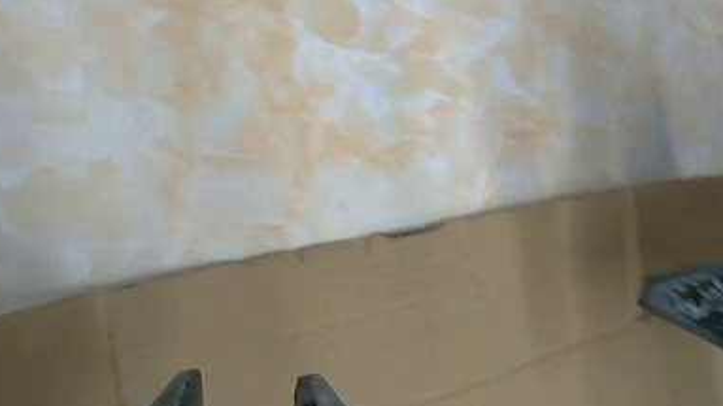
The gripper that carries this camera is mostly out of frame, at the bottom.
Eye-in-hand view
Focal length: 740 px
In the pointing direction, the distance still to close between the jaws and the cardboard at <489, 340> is 3.2 inches.
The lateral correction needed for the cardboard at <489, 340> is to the right.
